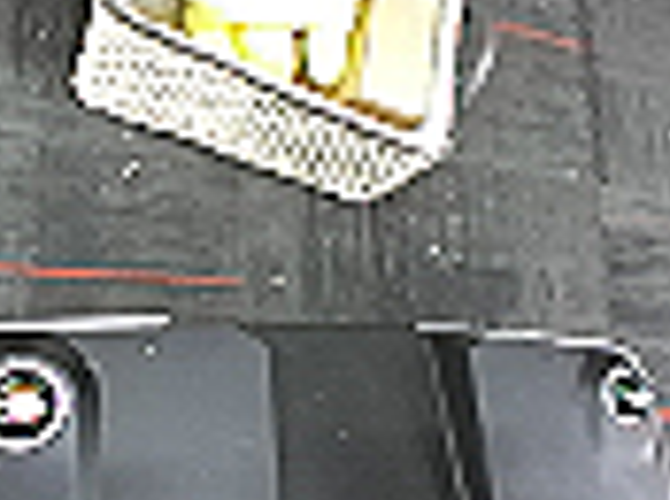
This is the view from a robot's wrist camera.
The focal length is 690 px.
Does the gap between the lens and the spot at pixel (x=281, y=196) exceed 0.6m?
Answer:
yes
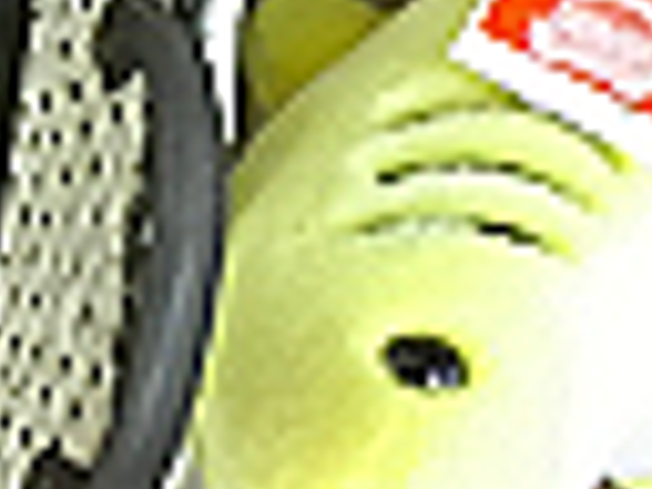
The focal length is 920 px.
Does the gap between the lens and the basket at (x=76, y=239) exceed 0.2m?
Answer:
yes
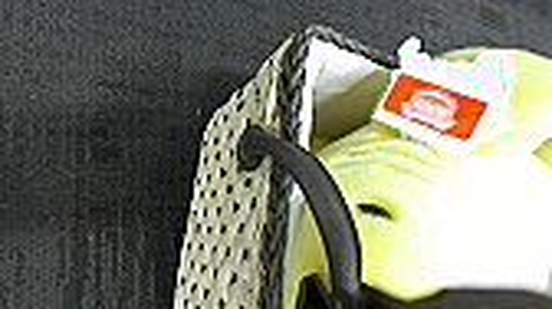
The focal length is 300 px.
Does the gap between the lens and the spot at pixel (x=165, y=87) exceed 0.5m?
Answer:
no
